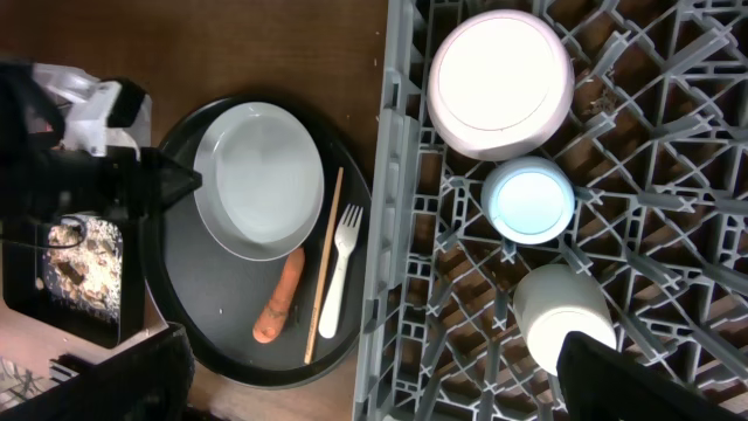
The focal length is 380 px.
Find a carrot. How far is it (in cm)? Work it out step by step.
Position in the image: (269, 326)
Endpoints: (260, 342), (303, 254)
Span in the image = √((303 - 260)² + (342 - 254)²) = 98 px
Actual span ≈ 11.9 cm
Distance from the camera = focal length × actual span / span in the image = 380 × 11.9 / 98 = 46.1 cm
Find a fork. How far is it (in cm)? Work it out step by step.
Position in the image: (346, 233)
Endpoints: (323, 336), (352, 206)
Span in the image = √((352 - 323)² + (336 - 206)²) = 133 px
Actual span ≈ 15.8 cm
Distance from the camera = focal length × actual span / span in the image = 380 × 15.8 / 133 = 45.1 cm
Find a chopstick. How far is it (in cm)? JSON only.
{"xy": [339, 183], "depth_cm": 42.6}
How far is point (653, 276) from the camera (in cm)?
29.8
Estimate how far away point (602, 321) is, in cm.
25.5
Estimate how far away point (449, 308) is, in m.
0.398
